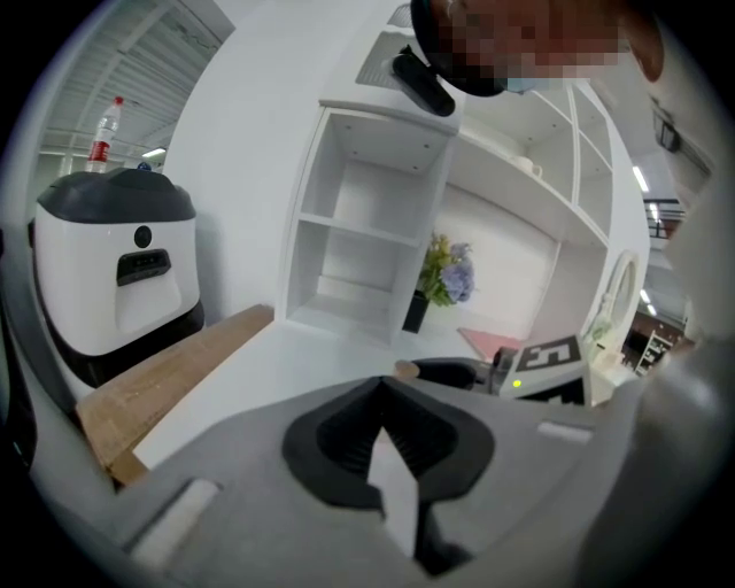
Question: Work out whether the surface at (284,211) or the surface at (397,387) is the more distant one.
Answer: Comparing the surface at (284,211) with the surface at (397,387), the object at greater depth is the surface at (284,211).

Question: depth of the surface at (463,405)
Answer: The camera is separated from the surface at (463,405) by 67 mm.

Question: What's the spatial distance between the surface at (397,387) and the surface at (295,409)?
Answer: Taking depth into account, the surface at (397,387) and the surface at (295,409) are 53 mm apart.

Question: For this photo, is the surface at (503,349) or the surface at (465,407) closer to the camera?
Answer: Comparing the surface at (503,349) and the surface at (465,407), the smaller distance from the camera belongs to the surface at (465,407).

